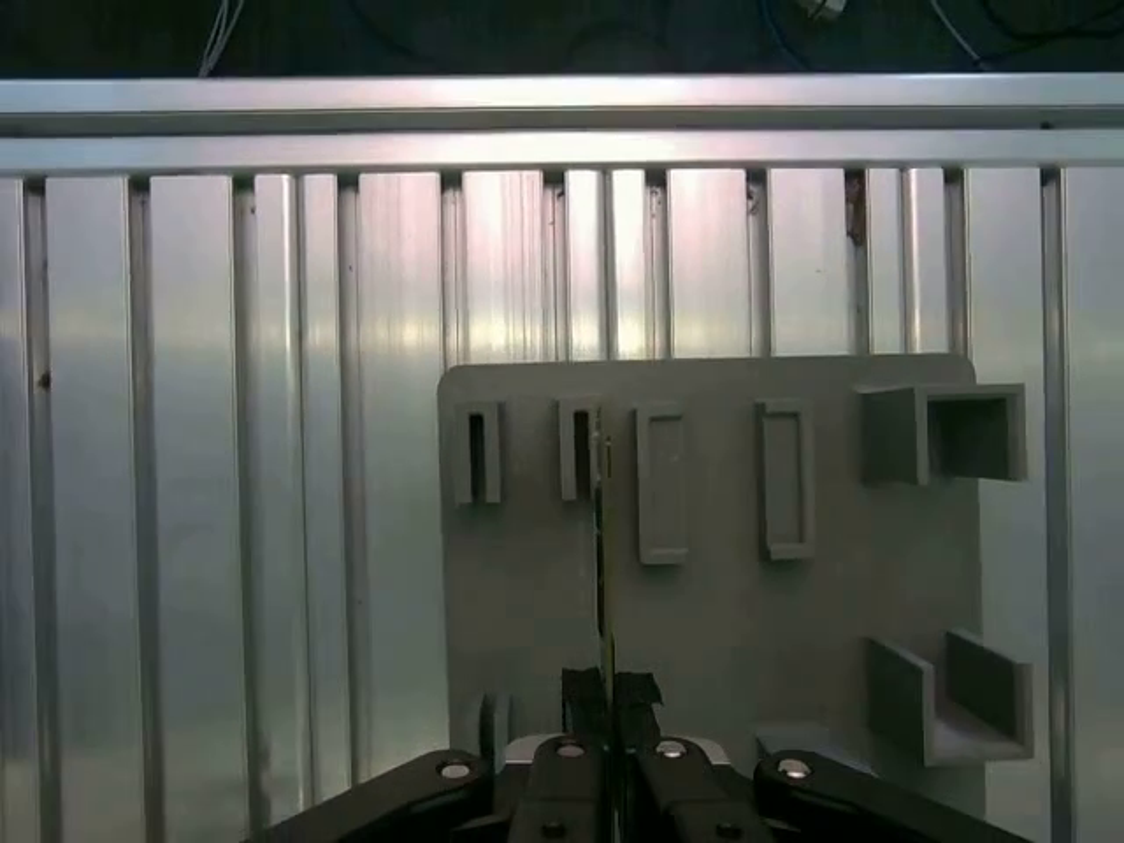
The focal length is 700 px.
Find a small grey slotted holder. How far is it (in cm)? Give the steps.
Pixel: (794, 496)
Opposite edges: (447, 593), (979, 581)
Size in pixels = √((979 − 447)² + (593 − 581)²) = 532 px
Physical size ≈ 20.5 cm
Depth = focal length × physical size / size in pixels = 700 × 20.5 / 532 = 27.0 cm
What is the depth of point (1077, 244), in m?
0.276
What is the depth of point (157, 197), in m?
0.265
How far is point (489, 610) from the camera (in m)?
0.261
